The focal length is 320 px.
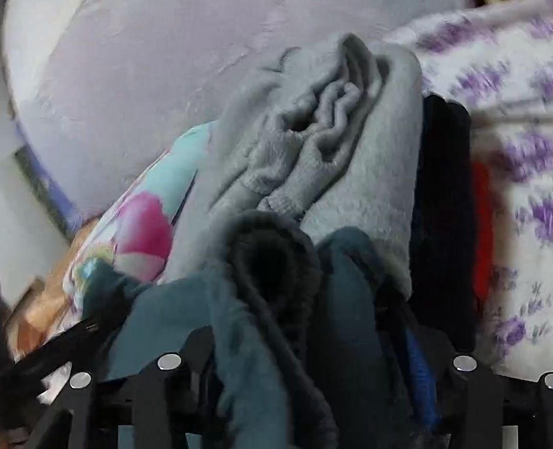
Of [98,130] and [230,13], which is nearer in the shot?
[230,13]

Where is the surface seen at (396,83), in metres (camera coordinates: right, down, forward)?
(0.065, -0.079, 0.156)

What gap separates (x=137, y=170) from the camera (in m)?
0.840

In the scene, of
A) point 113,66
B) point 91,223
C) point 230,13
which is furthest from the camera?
point 91,223

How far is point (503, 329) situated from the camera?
0.414 feet

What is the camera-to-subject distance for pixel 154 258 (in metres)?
0.453

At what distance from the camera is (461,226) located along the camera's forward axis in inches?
5.89

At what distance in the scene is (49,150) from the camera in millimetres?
936

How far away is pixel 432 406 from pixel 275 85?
196mm

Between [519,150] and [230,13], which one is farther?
[230,13]

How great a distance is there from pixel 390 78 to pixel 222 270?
14.1 cm

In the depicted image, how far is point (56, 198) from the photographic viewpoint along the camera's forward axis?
1.381 m

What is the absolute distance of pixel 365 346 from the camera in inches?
3.60

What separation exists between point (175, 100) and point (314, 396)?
677mm

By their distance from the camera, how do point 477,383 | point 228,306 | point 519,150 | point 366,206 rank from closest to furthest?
1. point 477,383
2. point 228,306
3. point 366,206
4. point 519,150

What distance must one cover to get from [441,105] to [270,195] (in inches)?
5.04

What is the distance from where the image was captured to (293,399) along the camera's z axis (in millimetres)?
75

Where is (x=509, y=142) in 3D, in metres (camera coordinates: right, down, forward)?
(0.185, -0.067, 0.201)

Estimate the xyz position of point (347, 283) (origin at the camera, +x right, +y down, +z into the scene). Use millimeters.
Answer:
(23, 19, 101)

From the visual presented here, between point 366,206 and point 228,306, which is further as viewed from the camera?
point 366,206

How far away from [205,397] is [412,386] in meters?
0.057

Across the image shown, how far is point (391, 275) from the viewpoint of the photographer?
10.7cm
